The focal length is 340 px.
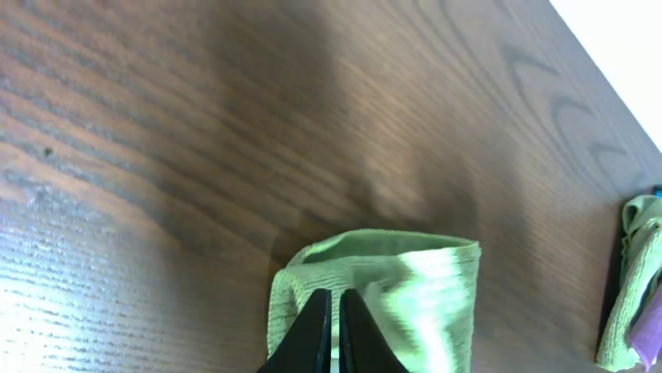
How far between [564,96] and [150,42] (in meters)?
0.404

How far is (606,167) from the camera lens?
42.6cm

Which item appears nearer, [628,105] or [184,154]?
[184,154]

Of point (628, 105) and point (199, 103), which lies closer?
point (199, 103)

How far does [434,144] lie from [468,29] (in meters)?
0.109

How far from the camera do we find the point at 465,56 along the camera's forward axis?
27.8 centimetres

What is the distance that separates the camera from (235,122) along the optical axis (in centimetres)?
17.6

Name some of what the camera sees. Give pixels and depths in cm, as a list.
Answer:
- green cloth (415, 290): 18.8 cm

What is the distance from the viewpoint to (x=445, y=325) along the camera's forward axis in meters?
0.199

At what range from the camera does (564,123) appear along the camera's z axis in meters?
0.368

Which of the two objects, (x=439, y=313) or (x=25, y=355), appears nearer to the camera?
(x=25, y=355)

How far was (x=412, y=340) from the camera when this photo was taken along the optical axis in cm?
18.6

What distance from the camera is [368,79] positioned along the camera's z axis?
0.224 m

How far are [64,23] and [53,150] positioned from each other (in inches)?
2.12

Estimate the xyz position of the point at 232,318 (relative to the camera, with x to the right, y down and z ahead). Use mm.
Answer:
(-53, 69, 175)

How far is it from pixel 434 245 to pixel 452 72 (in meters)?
0.140

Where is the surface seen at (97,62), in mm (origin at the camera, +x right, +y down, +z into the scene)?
(-103, -54, 145)

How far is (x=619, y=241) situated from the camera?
443 mm
